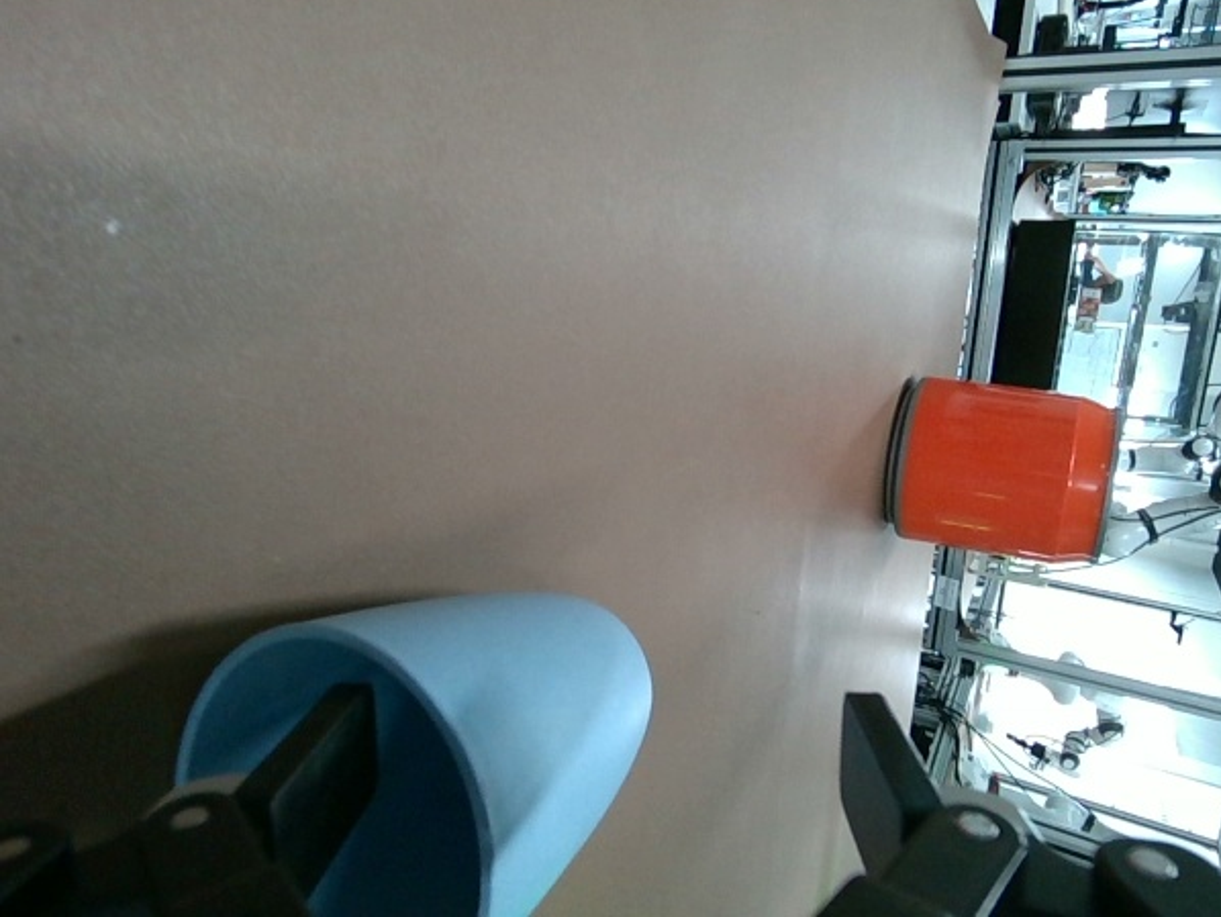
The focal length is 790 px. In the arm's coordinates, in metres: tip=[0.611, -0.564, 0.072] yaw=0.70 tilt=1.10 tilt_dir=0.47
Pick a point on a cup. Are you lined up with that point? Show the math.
Cup: pixel (511, 724)
Going straight down, the gripper lands at: (560, 718)
Offset right in the picture ≈ -0.014 m
Offset up in the picture ≈ 0.008 m
Picture right, in the arm's axes = (cos(yaw), sin(yaw)) = (cos(0.70), sin(0.70)) = (0.765, 0.644)
Picture up, in the arm's axes = (-sin(yaw), cos(yaw)) = (-0.644, 0.765)
Move = offset right * picture right + offset up * picture up = -0.014 * (0.765, 0.644) + 0.008 * (-0.644, 0.765) = (-0.016, -0.003) m
New position = tip + move = (0.611, -0.564) + (-0.016, -0.003) = (0.595, -0.567) m
Distance to move = sqrt((-0.016)^2 + (-0.003)^2) = 0.016 m
Lined up (within 0.02 m)? 0.016 < 0.02, so yes
